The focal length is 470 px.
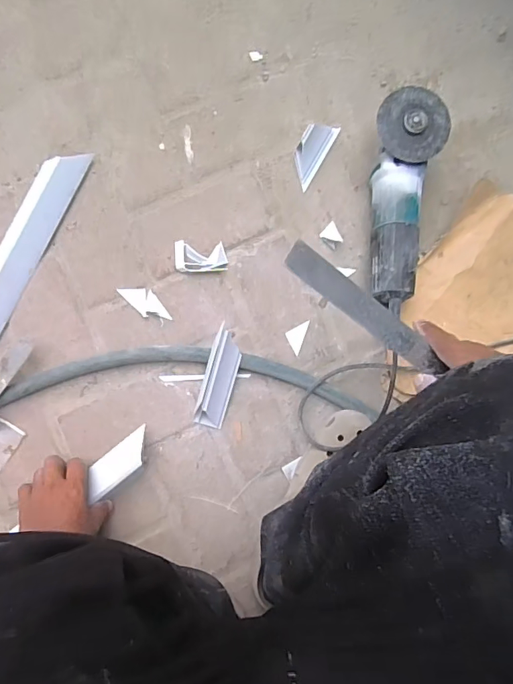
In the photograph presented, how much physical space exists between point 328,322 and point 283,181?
0.215m

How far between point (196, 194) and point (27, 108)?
259 mm

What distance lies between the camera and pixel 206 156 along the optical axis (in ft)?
2.373

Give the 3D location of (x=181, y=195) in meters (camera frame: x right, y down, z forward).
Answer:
(-0.111, -0.198, 0.705)

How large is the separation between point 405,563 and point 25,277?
578 mm

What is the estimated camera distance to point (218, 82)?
74.6 cm

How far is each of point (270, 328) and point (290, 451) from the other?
0.180 meters

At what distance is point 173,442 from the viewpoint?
0.674m

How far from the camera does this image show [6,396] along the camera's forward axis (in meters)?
0.611

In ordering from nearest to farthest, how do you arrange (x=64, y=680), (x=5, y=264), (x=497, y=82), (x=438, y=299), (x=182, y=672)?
(x=64, y=680), (x=182, y=672), (x=5, y=264), (x=438, y=299), (x=497, y=82)

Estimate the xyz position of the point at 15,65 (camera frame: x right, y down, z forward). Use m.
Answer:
(-0.334, -0.368, 0.690)

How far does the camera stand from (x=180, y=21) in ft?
2.453

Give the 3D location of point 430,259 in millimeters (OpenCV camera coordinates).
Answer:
(245, -108, 735)

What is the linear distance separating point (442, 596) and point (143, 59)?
0.752 m

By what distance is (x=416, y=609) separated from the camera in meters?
0.279

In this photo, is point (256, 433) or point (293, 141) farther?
point (293, 141)

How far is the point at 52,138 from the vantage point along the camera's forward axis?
0.690 m

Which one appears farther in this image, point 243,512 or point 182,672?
point 243,512

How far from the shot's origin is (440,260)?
731 millimetres

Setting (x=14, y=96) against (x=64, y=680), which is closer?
(x=64, y=680)

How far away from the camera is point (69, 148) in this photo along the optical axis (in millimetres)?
687

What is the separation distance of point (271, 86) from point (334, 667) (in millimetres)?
751

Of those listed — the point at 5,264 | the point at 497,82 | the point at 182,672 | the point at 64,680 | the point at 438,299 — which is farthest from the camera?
the point at 497,82
